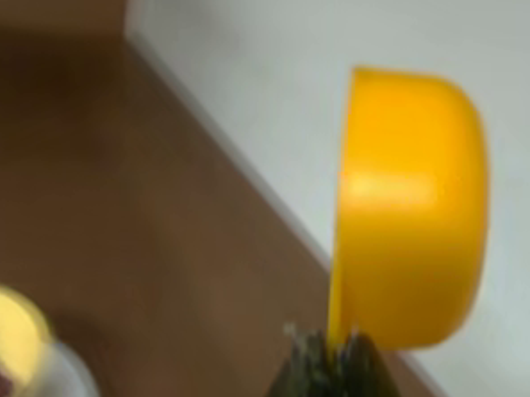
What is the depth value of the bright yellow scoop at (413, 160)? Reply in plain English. The depth of the bright yellow scoop at (413, 160) is 11 cm.
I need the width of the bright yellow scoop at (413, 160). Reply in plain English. A gripper closing on the bright yellow scoop at (413, 160) needs an opening of about 3 cm.
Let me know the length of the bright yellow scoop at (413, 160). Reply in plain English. The real-world length of the bright yellow scoop at (413, 160) comes to approximately 6 cm.
